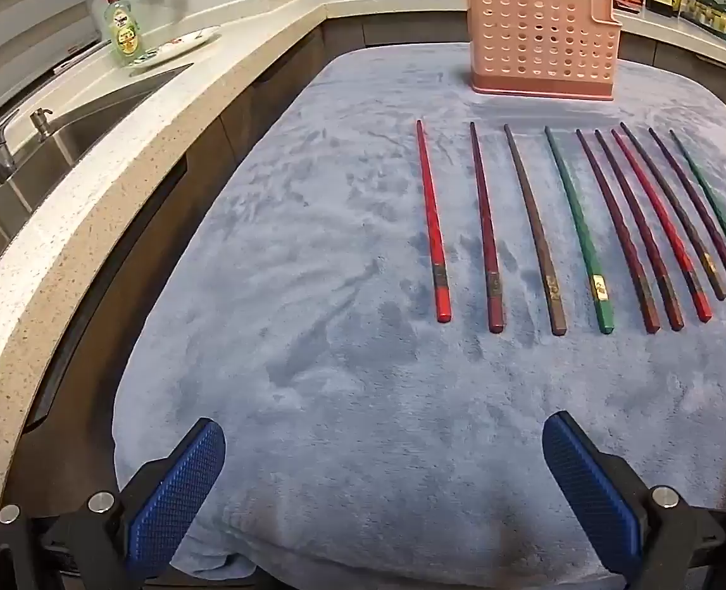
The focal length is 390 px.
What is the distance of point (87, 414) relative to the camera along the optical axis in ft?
0.789

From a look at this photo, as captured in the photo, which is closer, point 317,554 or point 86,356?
point 317,554

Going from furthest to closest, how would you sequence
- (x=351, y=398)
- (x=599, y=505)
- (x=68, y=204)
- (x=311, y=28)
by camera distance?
(x=311, y=28) > (x=68, y=204) > (x=351, y=398) > (x=599, y=505)

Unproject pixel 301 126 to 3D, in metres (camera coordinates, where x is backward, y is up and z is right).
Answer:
(-0.403, 0.188, -0.070)

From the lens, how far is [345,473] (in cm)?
17.1

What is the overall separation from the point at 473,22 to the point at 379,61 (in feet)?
0.702

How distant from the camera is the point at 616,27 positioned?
296 mm

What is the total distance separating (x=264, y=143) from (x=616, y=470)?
416 millimetres

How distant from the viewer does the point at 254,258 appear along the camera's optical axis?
27.4cm

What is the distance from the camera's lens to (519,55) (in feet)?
1.162

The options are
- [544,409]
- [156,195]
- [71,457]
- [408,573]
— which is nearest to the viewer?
[408,573]

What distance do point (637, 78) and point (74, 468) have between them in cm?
82.2

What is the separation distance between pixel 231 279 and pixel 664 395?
0.283 meters

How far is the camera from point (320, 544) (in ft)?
0.507

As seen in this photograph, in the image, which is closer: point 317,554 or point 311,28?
point 317,554

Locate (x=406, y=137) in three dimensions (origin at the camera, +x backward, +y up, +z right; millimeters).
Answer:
(-351, 152, 41)

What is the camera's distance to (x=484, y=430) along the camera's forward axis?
172mm

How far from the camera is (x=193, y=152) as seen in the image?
38.2 cm

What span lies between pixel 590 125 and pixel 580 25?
12.5 centimetres

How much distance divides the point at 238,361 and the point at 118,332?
155 mm

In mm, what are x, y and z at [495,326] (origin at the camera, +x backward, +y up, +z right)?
(-204, -17, 72)

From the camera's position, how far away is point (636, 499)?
0.060 metres
